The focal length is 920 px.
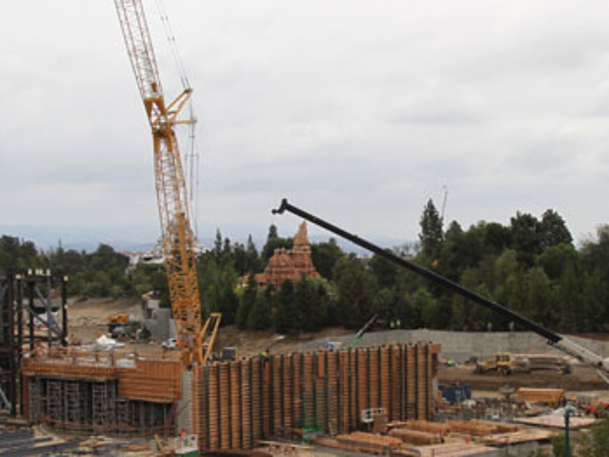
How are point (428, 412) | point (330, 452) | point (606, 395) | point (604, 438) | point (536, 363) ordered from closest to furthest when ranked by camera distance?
1. point (604, 438)
2. point (330, 452)
3. point (428, 412)
4. point (606, 395)
5. point (536, 363)

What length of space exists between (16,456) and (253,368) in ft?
39.5

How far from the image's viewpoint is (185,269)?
60.7m

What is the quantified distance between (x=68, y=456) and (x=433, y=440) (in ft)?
57.0

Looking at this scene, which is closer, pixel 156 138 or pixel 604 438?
pixel 604 438

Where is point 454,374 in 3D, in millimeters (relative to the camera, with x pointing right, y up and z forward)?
(12846, -12478, 77939)

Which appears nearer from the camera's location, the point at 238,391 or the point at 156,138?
the point at 238,391

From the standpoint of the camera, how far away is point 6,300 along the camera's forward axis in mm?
62227

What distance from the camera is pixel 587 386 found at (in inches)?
2763

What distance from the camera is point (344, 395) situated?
162ft

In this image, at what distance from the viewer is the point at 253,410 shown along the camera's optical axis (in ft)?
151

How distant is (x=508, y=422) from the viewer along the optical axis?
49540mm

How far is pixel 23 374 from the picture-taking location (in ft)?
183

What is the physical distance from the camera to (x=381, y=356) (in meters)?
51.2

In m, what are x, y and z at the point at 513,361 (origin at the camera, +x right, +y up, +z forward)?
(17.58, -11.21, 76.37)

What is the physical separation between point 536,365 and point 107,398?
127 ft

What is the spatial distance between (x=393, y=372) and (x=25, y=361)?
73.0ft

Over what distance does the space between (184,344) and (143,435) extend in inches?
372

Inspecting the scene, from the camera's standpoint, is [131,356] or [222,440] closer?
[222,440]

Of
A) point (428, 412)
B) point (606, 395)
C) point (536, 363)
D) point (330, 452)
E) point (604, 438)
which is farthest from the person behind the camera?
point (536, 363)

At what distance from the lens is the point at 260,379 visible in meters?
46.8

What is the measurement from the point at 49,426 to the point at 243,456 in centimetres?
1711

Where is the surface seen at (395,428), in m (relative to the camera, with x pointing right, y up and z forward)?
(4.83, -10.64, 48.46)
